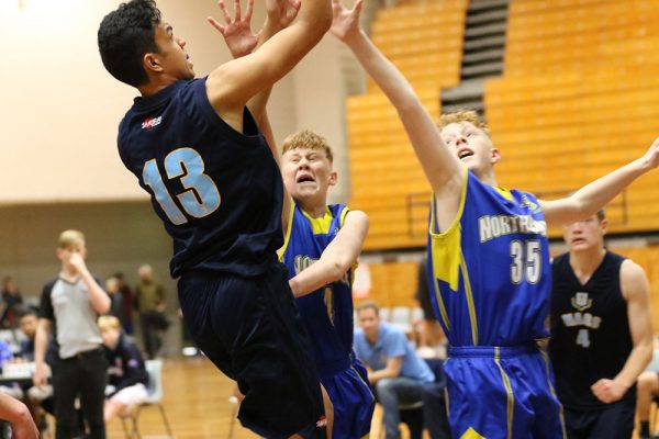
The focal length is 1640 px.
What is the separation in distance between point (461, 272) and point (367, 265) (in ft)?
76.7

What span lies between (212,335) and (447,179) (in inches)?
48.9

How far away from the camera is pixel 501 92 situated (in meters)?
29.9

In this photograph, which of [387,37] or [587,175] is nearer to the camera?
[587,175]

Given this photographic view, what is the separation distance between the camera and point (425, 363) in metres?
14.6

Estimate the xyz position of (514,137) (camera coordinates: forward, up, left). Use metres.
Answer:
(29.50, 1.47, -3.33)

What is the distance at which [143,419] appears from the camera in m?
20.9

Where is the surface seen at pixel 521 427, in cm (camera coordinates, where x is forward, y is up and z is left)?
(558, -71, -65)

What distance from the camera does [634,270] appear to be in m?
8.40

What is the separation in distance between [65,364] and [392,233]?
17093mm

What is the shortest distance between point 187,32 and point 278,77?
6.75m

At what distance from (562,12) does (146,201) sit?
343 inches

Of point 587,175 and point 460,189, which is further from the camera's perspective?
point 587,175

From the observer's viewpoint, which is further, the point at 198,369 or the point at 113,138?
the point at 198,369

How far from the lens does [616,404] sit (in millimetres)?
8226

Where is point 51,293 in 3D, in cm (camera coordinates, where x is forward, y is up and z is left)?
(1371, -62, 233)

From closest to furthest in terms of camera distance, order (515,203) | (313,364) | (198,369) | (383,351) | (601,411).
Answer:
1. (313,364)
2. (515,203)
3. (601,411)
4. (383,351)
5. (198,369)

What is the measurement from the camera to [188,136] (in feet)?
15.5

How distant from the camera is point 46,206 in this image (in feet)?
100

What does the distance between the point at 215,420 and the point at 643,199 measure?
10629 mm

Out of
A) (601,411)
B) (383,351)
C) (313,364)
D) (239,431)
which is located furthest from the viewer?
(239,431)

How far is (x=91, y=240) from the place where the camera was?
1402 inches

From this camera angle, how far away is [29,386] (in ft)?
50.7
